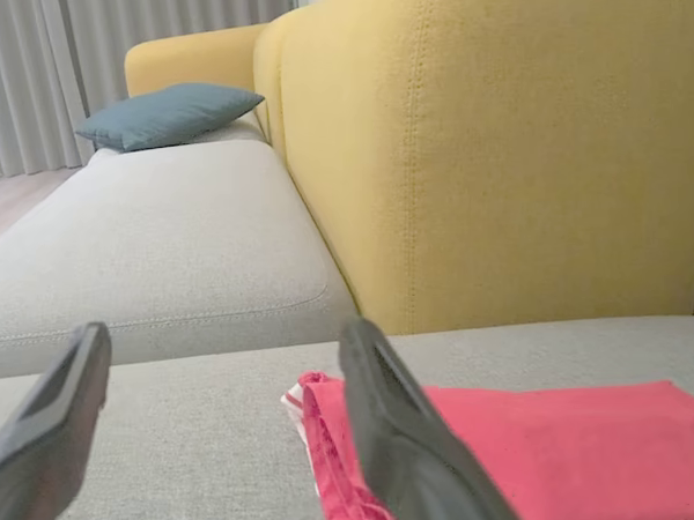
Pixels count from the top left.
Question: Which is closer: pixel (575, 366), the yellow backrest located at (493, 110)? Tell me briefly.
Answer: Pixel (575, 366), I think.

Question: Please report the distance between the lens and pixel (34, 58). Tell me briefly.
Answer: It's 129.1 inches away.

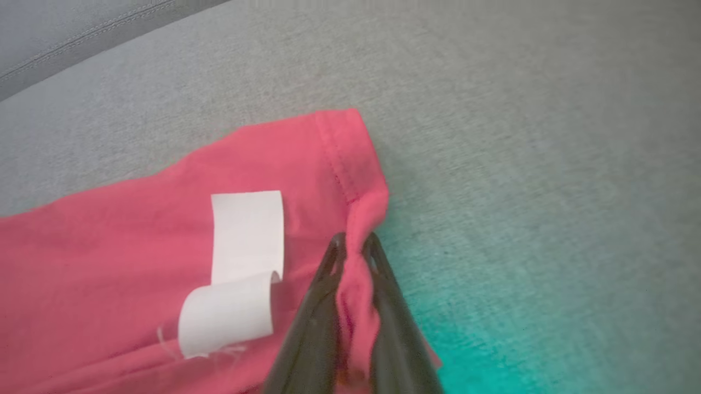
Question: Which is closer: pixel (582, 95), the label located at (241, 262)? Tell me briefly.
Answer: The label located at (241, 262), I think.

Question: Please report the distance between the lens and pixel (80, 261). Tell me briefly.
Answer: It's 4.1 inches away.

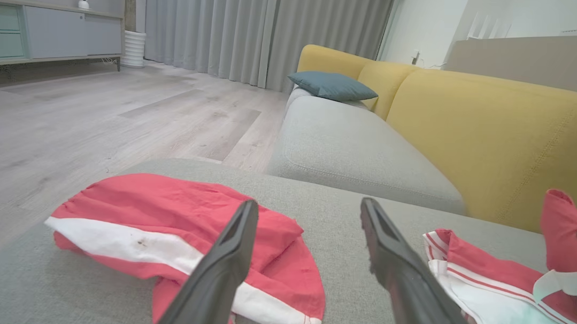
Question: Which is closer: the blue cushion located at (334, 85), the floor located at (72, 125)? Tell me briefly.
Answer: The floor, I think.

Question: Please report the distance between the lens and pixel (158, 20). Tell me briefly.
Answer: It's 140.4 inches away.

